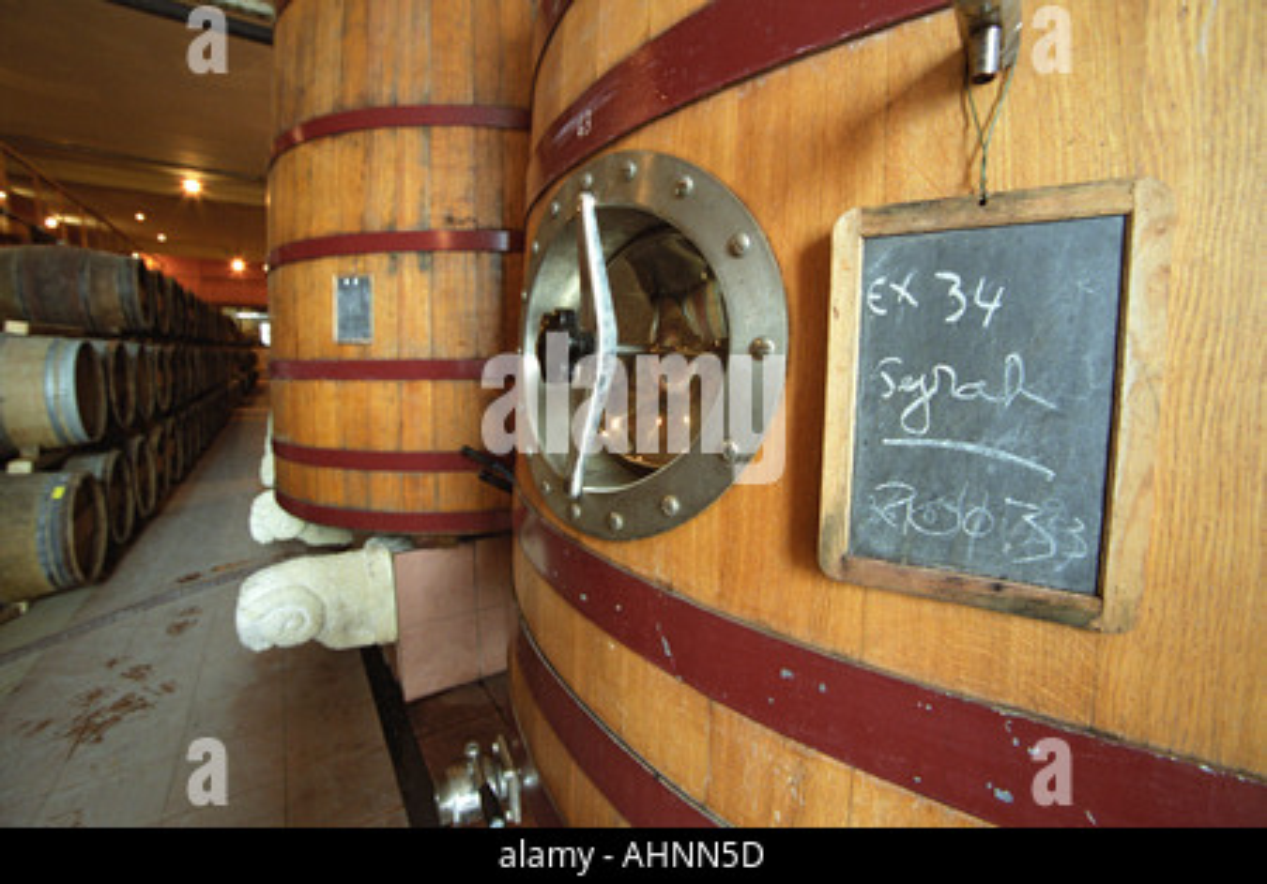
Q1. Between the metal latch handle and the wooden chalkboard frame at (1124,418), which is nearer the lens?
A1. the wooden chalkboard frame

Q2. Please estimate how far the wooden chalkboard frame at (1124,418) lies from the hanging wire for chalkboard at (989,130). Use cm.
A2. 20.4 centimeters

Q3. How much further away from here is the surface at (674,722) than the hanging wire for chalkboard at (989,130)? Use cm.
A3. 20.1 centimeters

Q4. How far is the surface at (969,668) from where the picture was taken? Use cm.
A4. 44.8 centimeters

